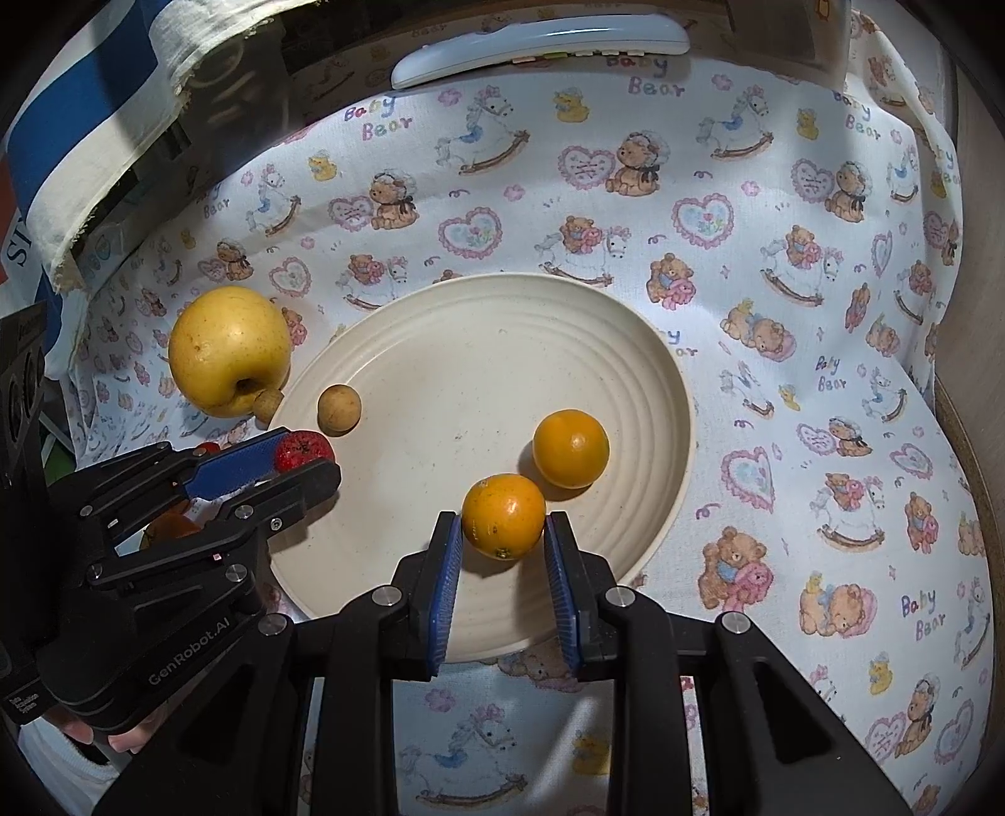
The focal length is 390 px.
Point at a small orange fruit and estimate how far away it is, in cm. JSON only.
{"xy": [502, 515], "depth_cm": 11.3}
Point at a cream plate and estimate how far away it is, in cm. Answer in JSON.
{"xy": [477, 327], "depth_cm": 21.1}
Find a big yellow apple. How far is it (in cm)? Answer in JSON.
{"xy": [230, 349], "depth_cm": 17.6}
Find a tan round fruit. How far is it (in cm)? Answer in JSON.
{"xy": [339, 408], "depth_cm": 18.0}
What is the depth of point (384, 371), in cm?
20.8
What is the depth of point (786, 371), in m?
0.184
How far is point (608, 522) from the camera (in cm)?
13.4
